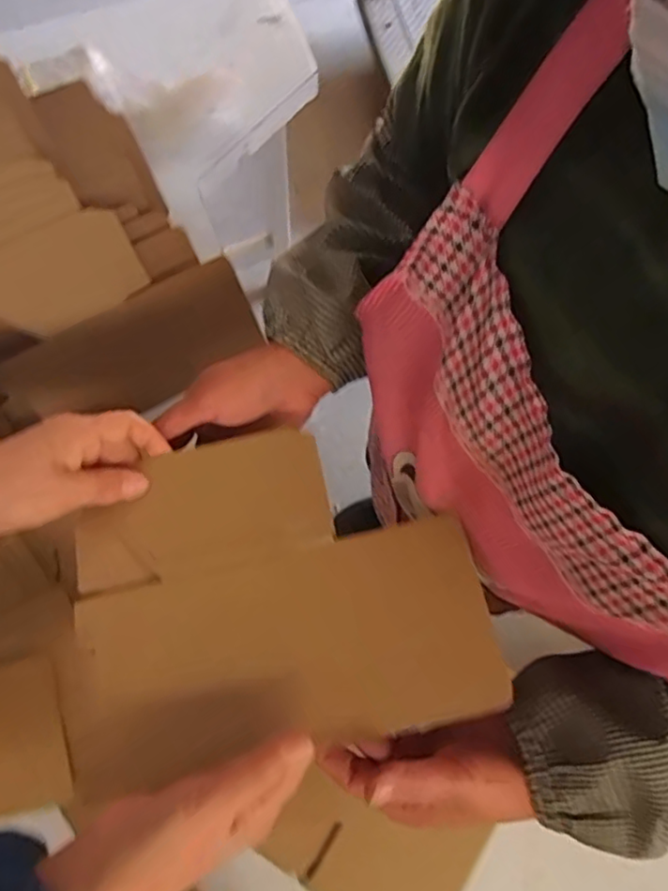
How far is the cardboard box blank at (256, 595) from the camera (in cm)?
38.0
